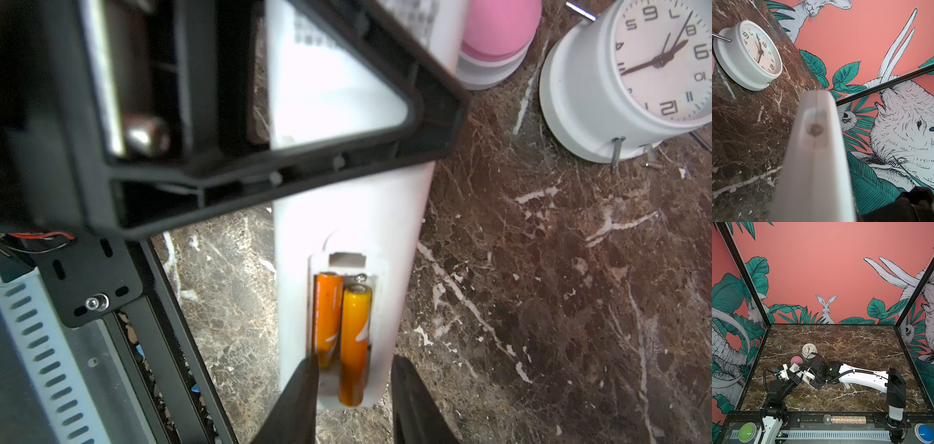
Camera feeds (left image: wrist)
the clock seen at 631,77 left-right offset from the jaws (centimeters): 20.0 to the right
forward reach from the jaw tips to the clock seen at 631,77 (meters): 0.140
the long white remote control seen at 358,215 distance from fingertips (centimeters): 5.8
